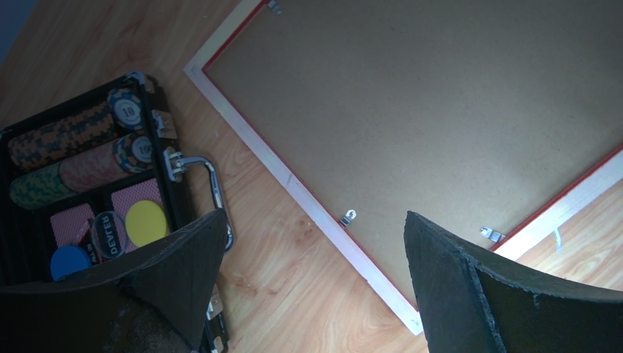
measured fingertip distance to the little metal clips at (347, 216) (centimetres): 15.5
